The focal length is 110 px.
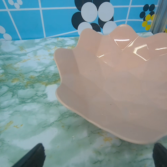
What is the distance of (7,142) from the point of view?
0.601 feet

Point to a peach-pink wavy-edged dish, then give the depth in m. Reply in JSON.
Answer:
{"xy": [129, 84], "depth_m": 0.221}

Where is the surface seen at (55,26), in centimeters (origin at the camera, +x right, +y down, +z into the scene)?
(-9.1, -18.4, 40.5)

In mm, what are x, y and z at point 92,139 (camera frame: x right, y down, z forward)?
(16, 79, 169)

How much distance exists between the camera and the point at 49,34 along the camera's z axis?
1.381 feet

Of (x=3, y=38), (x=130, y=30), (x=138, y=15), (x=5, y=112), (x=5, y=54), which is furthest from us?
(x=3, y=38)

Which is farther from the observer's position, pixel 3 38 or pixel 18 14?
pixel 3 38

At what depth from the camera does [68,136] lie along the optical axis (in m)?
0.175

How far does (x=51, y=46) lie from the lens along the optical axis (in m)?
0.348

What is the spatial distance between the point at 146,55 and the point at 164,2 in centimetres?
25.1

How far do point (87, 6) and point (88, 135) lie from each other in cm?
36.1

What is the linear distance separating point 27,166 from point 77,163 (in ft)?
0.311

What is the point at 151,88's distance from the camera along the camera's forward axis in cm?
20.1

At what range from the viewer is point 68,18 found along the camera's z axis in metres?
0.388

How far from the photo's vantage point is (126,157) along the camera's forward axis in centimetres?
14.7

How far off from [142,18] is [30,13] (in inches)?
14.90

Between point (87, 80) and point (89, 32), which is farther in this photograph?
point (89, 32)

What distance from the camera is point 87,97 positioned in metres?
0.191
